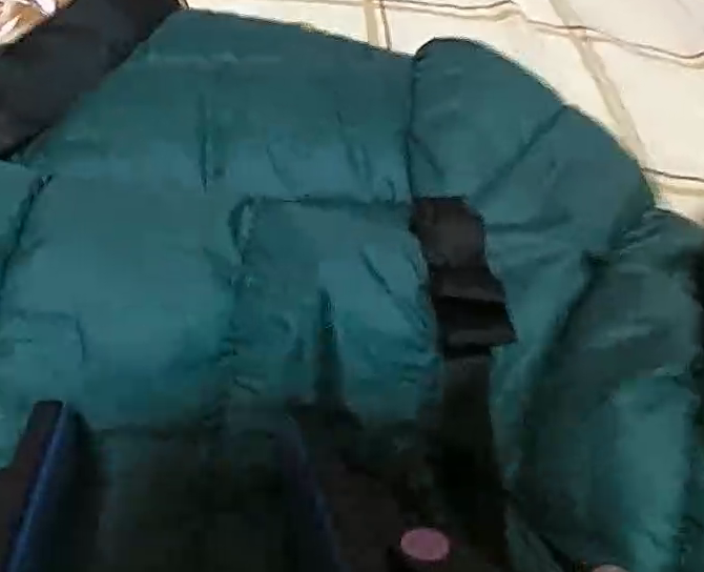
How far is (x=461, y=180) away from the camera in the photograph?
160 millimetres

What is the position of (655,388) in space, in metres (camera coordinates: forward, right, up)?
(0.117, 0.061, -0.020)

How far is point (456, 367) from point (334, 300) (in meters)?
0.03

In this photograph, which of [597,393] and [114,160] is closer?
[597,393]

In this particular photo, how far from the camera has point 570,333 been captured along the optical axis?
135 mm

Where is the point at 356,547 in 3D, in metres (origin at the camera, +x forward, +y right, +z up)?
(0.080, 0.002, -0.034)

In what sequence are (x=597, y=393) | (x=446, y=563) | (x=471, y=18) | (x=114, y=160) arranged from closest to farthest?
(x=446, y=563) → (x=597, y=393) → (x=114, y=160) → (x=471, y=18)

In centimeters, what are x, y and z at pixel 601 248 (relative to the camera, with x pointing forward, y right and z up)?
(15.3, 6.3, 0.8)

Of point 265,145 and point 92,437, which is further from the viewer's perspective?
point 265,145

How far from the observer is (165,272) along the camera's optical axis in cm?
11.5

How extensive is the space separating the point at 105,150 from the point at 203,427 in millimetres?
91

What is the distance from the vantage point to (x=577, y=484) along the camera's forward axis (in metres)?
0.11

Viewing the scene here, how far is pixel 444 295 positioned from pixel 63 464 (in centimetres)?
7.4

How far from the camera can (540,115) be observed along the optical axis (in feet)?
0.58

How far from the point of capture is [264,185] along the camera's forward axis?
157 mm

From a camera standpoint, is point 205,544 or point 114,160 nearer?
point 205,544

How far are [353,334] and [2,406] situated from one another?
0.06 meters

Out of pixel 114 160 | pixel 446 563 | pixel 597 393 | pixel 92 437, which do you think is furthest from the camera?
pixel 114 160

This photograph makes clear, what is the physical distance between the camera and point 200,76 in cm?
17.6

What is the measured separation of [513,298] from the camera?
0.463 ft

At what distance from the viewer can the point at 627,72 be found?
27.2 cm

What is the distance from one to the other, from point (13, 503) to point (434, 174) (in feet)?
0.40

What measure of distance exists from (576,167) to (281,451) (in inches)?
4.47
